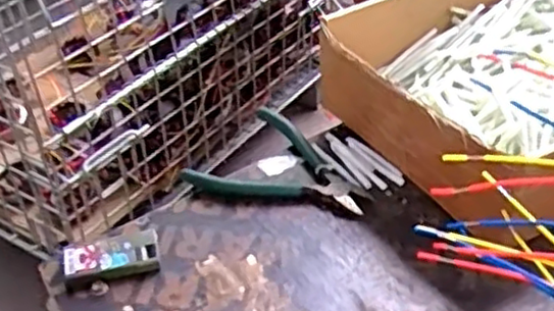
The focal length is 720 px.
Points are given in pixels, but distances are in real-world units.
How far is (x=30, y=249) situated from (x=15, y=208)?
2.86 inches

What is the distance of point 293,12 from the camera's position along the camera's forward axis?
1.36m

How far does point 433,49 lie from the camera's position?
0.67m

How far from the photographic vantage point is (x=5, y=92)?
1429 mm

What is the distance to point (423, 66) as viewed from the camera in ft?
2.16

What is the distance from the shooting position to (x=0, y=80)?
1.42 metres

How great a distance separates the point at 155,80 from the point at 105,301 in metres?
0.65

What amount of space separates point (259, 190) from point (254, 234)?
0.140 feet

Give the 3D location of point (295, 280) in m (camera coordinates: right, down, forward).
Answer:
(0.013, 0.090, 0.516)

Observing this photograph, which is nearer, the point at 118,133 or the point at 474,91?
the point at 474,91

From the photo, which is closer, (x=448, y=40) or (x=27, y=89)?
(x=448, y=40)

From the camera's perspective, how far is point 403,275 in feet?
1.68

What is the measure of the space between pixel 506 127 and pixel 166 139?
2.493 feet

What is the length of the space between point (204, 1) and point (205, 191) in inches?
25.33

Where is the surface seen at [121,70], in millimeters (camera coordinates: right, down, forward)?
(-264, -145, 1253)

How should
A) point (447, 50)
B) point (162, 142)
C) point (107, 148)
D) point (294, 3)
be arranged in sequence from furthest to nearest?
point (294, 3) > point (162, 142) > point (107, 148) > point (447, 50)

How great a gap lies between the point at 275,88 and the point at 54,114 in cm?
43.6

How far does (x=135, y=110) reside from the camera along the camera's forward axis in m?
1.13

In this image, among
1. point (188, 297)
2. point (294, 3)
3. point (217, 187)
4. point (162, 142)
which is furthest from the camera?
point (294, 3)

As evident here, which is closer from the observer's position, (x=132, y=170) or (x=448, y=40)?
(x=448, y=40)

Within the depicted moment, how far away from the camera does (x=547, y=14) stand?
67.6cm

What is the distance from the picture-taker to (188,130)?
124.4 centimetres

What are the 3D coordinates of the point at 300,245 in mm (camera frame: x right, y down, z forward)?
(18, 67, 542)
